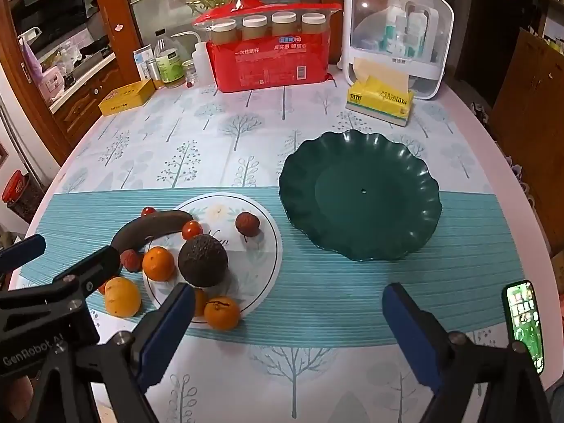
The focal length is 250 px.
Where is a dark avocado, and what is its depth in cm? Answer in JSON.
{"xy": [202, 261], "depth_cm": 25.5}
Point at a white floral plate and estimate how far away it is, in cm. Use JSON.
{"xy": [265, 256], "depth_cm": 31.2}
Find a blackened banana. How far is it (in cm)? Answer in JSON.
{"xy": [145, 230], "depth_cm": 30.9}
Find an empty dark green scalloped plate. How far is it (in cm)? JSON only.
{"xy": [361, 195], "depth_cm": 35.0}
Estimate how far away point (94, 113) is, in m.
1.195
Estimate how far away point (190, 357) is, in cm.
23.9
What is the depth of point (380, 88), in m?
0.434
